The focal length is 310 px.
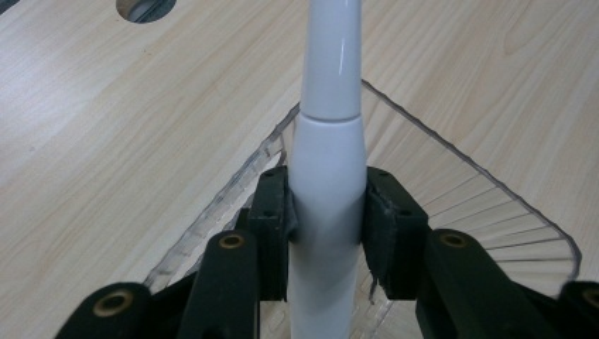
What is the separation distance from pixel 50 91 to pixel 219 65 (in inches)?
4.90

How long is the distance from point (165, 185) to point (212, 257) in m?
0.153

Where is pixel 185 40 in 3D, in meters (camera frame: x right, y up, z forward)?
(-0.088, 0.101, 0.237)

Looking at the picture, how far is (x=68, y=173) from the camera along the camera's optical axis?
0.203 m

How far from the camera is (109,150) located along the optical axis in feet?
0.684

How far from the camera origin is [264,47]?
235mm

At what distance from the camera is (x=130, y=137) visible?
0.211 metres

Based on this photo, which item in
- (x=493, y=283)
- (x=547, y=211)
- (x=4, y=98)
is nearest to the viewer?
(x=493, y=283)

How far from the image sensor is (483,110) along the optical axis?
0.724 ft

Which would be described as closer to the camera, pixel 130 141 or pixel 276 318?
pixel 276 318

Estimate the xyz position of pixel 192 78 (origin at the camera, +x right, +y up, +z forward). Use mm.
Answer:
(-79, 68, 226)

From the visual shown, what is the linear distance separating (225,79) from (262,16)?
0.065 meters

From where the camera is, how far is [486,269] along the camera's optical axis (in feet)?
0.200

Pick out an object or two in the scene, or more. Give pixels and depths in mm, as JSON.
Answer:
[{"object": "handle", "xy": [328, 141], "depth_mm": 80}]

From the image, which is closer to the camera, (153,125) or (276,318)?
(276,318)

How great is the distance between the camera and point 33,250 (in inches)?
7.37

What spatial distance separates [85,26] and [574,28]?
1.276ft

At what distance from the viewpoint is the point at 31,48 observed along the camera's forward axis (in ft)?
0.768
